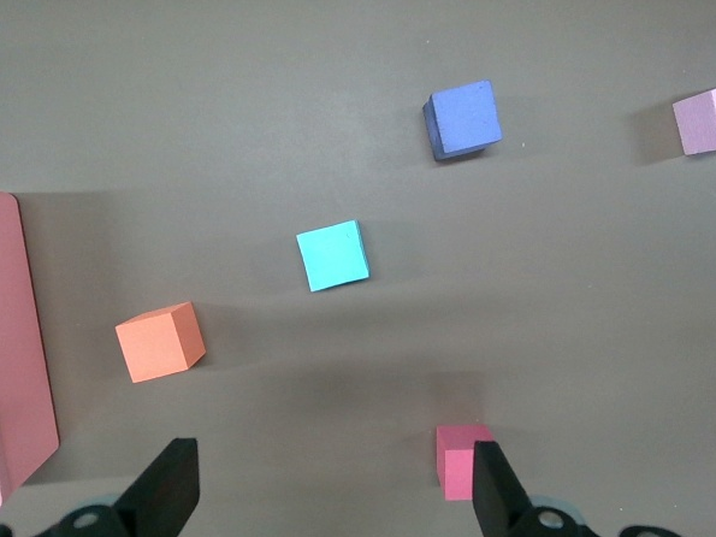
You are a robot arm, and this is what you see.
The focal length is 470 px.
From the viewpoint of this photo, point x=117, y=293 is 53.5 cm away.
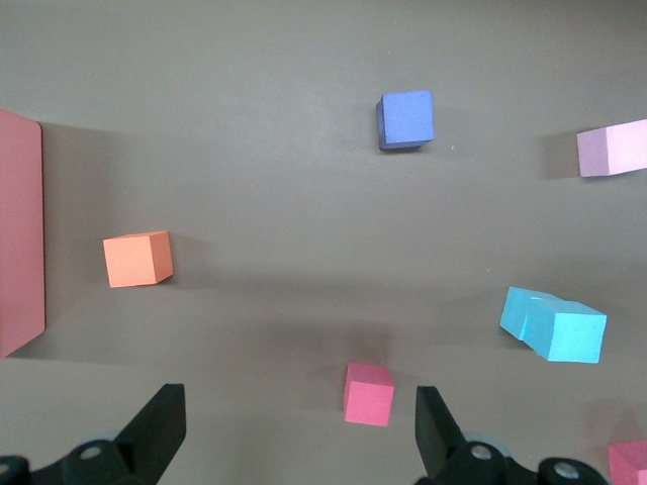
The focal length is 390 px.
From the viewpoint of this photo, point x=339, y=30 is 51.5 cm away.
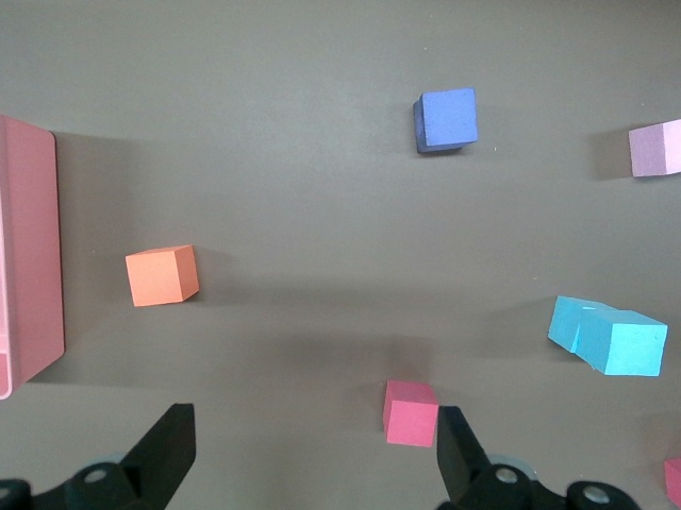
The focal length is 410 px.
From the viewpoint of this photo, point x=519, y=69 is 51.0 cm away.
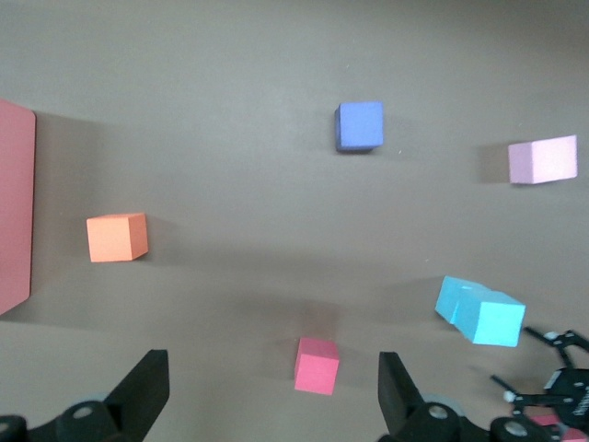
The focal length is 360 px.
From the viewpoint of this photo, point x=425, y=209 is 56.7 cm away.
